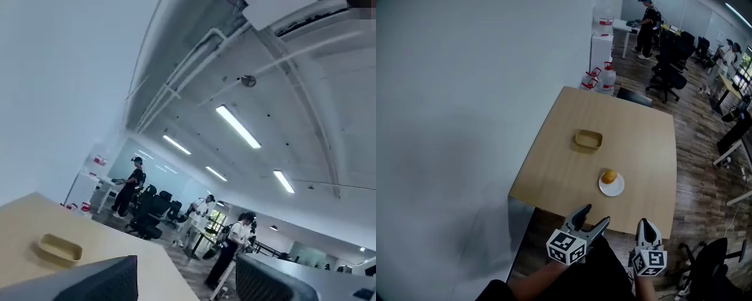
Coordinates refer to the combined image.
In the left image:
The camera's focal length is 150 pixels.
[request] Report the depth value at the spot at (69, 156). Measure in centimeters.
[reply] roughly 106.5 centimeters
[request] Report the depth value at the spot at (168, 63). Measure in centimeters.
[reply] roughly 270.9 centimeters
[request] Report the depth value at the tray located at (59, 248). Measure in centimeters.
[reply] roughly 35.7 centimeters
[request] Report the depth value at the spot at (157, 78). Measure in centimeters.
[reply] roughly 321.2 centimeters
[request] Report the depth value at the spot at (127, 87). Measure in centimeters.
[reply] roughly 171.8 centimeters
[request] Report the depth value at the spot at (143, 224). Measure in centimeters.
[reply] roughly 205.2 centimeters
